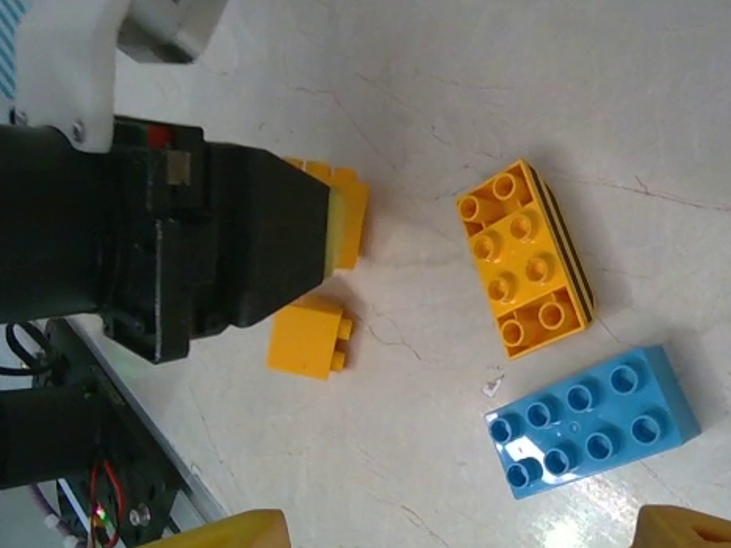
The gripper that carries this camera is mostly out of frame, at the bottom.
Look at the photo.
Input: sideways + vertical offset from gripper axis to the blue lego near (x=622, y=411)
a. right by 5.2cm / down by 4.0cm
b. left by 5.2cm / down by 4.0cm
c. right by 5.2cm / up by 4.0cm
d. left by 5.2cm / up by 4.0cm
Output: a.
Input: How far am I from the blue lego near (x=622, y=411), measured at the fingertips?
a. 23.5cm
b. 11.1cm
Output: b.
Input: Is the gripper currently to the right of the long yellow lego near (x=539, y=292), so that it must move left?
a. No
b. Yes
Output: a.
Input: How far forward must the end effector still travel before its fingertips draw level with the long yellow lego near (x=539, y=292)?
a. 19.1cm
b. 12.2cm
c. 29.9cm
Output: b.
